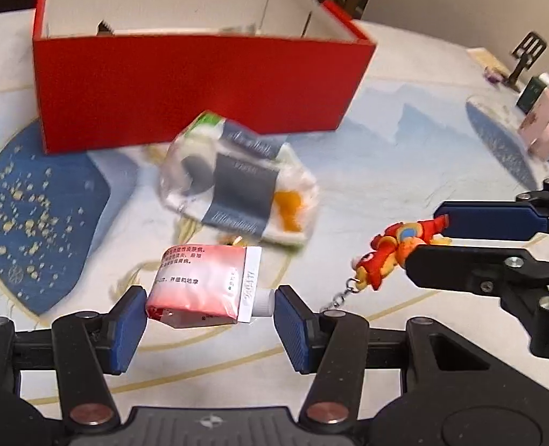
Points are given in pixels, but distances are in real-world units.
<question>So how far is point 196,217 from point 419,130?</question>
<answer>31.7 centimetres</answer>
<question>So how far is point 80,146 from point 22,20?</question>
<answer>26.8 centimetres</answer>
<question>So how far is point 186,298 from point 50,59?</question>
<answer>18.7 centimetres</answer>
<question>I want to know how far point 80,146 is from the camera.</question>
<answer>28.9 centimetres</answer>
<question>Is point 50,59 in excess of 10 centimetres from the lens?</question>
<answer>yep</answer>
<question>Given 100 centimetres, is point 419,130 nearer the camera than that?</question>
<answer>yep</answer>
